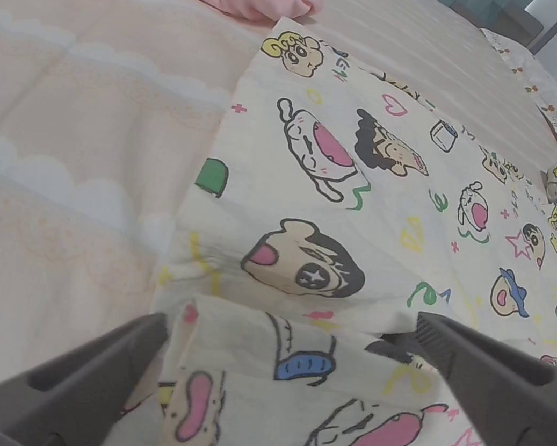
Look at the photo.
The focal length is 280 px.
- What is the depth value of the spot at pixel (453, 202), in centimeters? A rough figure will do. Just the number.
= 17
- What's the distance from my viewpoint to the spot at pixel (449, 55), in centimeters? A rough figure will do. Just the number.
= 37
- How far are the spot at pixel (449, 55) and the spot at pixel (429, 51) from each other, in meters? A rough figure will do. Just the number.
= 0.09
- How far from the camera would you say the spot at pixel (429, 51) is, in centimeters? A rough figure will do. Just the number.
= 33
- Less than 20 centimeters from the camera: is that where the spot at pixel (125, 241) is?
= yes
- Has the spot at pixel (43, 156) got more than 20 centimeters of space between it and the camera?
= no
